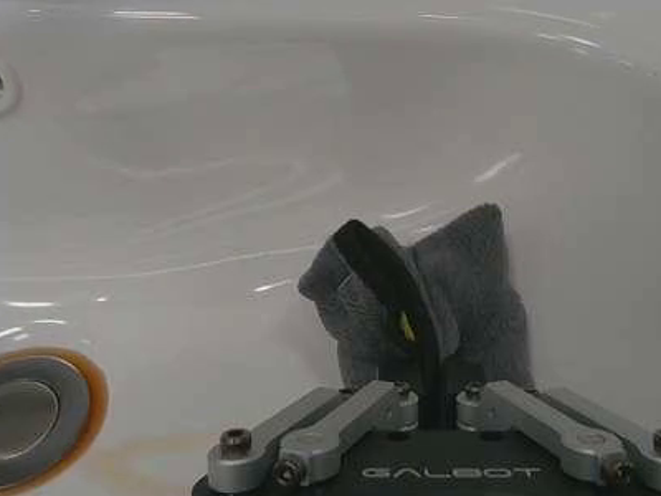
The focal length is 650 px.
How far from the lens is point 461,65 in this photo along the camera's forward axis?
0.802ft

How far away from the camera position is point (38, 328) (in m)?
0.301

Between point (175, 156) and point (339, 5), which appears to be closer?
point (339, 5)

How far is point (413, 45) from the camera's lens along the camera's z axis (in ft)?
0.800

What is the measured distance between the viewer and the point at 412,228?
280 millimetres

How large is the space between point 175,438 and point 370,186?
13.2 cm

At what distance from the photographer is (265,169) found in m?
0.281

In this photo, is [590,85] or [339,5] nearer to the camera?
[590,85]

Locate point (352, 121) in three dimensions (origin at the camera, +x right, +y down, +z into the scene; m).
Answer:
(0.010, -0.052, 0.264)

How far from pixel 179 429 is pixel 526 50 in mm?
206

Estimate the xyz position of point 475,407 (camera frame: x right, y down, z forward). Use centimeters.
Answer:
(3.5, 3.8, 15.3)

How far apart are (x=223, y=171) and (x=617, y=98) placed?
0.162 m

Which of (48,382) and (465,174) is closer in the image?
(465,174)

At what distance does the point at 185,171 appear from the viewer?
0.284 meters

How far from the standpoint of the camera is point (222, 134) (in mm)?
274

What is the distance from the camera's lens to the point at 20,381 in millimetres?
292

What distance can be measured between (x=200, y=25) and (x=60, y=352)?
0.156 metres

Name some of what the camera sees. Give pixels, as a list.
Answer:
- towel (447, 280)
